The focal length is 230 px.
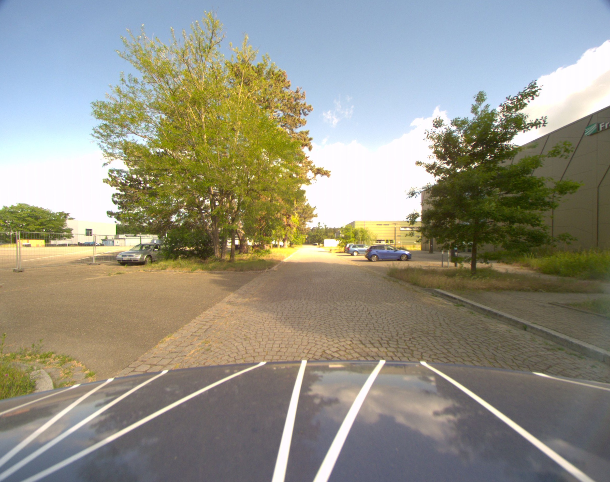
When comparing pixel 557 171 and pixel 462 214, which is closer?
pixel 462 214

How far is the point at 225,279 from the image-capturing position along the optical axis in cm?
1051

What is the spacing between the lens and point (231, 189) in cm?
1056

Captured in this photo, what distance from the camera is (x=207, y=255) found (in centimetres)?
1572

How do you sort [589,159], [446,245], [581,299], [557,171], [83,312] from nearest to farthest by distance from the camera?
[83,312] < [581,299] < [446,245] < [589,159] < [557,171]

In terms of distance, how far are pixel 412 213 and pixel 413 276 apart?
8.86 ft

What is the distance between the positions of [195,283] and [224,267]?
160 inches

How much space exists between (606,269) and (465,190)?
23.6 ft

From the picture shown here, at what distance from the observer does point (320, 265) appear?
54.0ft

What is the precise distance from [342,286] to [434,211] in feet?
15.1

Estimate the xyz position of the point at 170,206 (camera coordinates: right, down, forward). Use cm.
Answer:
(-748, -192, 1291)

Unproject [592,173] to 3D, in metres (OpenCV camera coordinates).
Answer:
(19.15, -4.47, 15.56)

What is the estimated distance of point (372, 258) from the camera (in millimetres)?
20356

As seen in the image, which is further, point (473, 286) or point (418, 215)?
point (418, 215)

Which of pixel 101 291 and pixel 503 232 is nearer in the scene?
pixel 101 291

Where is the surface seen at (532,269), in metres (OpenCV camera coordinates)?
(12.62, 1.62, 12.87)

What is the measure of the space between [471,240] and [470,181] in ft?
8.45

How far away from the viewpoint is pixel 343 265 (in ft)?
55.6

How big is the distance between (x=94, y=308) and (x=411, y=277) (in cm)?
1017

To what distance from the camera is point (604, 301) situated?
20.5ft

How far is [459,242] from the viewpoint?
29.7ft

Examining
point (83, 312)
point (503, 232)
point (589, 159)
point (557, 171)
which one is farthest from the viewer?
point (557, 171)

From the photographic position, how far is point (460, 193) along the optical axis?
8108 mm
